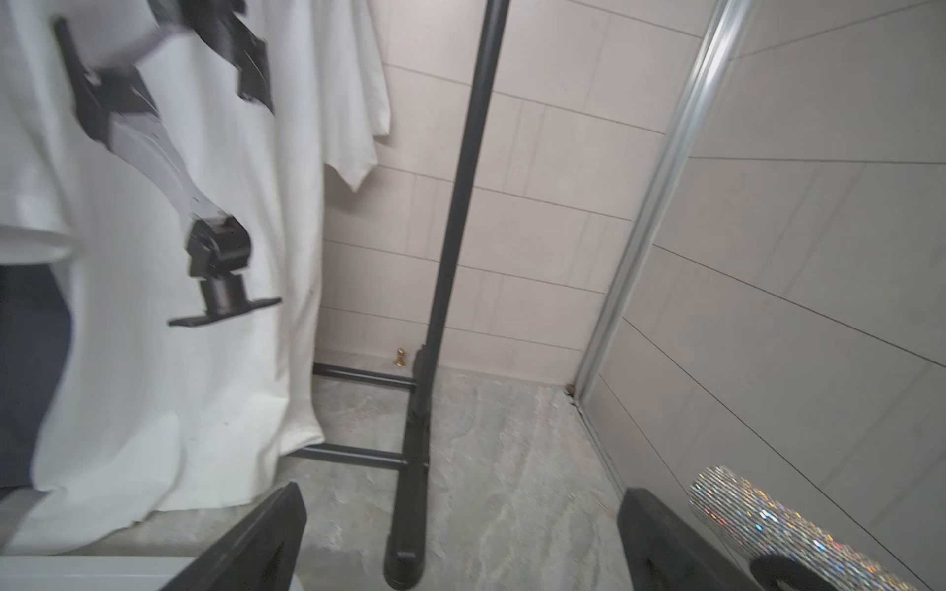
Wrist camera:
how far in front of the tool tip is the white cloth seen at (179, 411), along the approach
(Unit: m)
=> 0.225 meters.
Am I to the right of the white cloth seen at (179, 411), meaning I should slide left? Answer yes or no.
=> Yes.
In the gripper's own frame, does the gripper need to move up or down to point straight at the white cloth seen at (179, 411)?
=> Down.
